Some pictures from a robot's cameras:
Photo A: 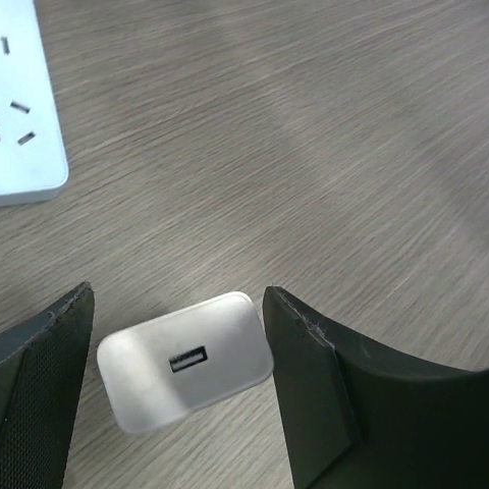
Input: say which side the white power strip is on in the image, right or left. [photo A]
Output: Left
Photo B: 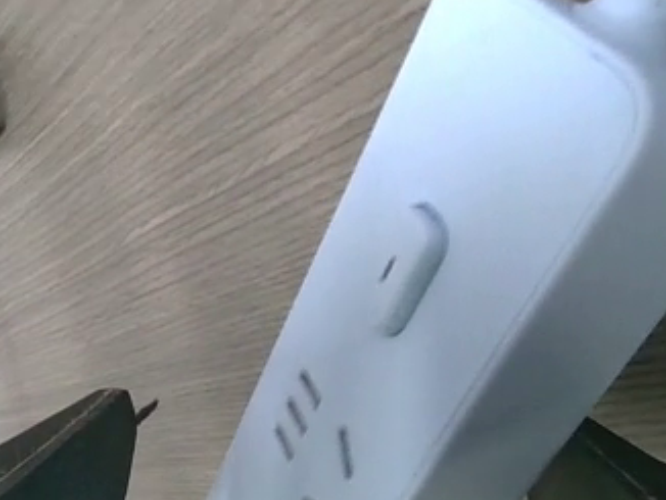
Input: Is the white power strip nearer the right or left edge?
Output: Right
